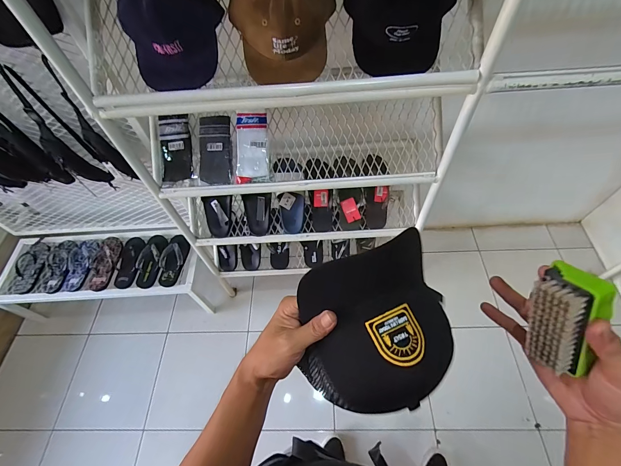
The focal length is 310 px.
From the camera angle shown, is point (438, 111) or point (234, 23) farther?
point (438, 111)

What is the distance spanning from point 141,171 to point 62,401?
131.5 cm

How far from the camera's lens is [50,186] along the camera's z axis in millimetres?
1235

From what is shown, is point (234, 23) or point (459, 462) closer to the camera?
point (234, 23)

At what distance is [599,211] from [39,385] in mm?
2894

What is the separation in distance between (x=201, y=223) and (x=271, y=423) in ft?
2.778

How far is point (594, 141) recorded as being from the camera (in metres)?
1.173

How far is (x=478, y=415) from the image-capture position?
1273 millimetres

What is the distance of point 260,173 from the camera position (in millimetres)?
898

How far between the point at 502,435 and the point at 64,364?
193.9 centimetres

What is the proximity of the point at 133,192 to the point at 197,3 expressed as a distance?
90.2 cm

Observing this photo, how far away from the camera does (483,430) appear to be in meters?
1.187

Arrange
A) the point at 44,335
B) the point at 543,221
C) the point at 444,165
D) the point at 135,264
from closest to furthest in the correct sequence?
1. the point at 444,165
2. the point at 135,264
3. the point at 44,335
4. the point at 543,221

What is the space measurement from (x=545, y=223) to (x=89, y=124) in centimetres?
212.1

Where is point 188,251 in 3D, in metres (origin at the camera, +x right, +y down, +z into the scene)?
(-0.548, 0.082, 1.382)

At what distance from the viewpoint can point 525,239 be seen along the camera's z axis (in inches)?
65.09

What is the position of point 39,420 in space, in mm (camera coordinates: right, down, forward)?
(-1243, 859, 1408)

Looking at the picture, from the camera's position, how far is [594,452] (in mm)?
290

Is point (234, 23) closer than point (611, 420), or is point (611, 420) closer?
point (611, 420)

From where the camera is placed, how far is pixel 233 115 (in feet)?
2.899

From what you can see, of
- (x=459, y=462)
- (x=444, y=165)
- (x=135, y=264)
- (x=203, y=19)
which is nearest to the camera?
(x=203, y=19)

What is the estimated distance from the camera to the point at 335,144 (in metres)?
0.889

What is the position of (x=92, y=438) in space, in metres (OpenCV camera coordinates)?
(-0.922, 0.869, 1.299)
